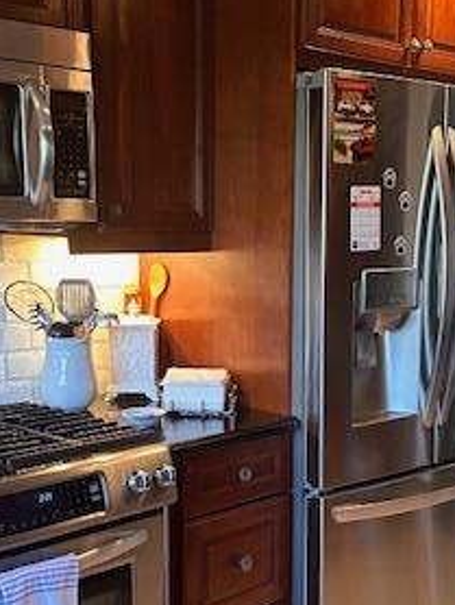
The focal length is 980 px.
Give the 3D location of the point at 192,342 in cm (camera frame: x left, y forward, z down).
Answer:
(10, 272, 11)

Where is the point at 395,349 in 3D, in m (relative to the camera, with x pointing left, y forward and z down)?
(-0.44, 2.53, 0.12)

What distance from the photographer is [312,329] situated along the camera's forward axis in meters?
2.38

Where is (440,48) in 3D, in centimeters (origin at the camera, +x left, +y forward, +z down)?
(-60, 278, -71)

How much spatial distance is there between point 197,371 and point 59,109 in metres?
0.74

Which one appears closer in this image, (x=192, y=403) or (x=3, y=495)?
(x=3, y=495)

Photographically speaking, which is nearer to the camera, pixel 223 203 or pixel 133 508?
pixel 133 508

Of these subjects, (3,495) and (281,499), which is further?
(281,499)

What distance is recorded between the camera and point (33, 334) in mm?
2613

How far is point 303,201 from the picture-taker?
2386 millimetres

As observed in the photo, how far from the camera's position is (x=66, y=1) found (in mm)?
2337

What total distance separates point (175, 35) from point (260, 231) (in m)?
0.55

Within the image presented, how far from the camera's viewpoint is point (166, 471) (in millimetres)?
2098

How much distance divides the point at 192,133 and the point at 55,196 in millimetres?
532

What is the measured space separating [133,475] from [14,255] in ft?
2.60

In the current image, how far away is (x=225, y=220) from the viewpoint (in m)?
2.61

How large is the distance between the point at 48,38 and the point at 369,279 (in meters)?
0.93

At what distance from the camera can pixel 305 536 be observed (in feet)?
8.00

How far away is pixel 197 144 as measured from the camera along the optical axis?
2.62 meters

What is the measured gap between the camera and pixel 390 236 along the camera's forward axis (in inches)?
97.1

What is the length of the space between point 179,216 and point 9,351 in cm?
56
